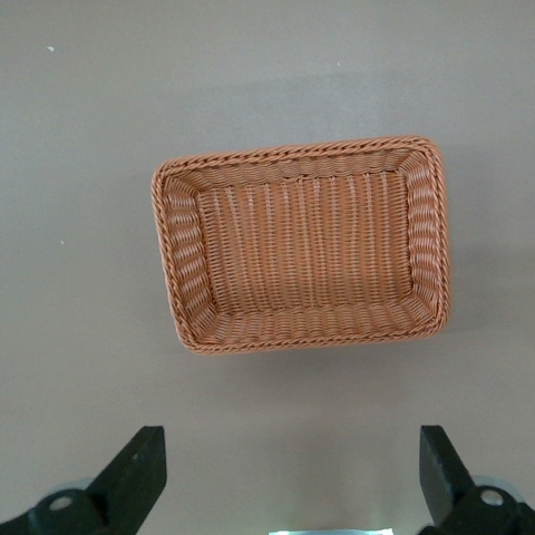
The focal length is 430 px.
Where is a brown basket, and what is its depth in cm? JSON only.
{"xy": [297, 245], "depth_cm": 57.3}
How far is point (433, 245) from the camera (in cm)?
53.0
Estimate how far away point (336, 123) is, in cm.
54.1
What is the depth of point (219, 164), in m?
0.502
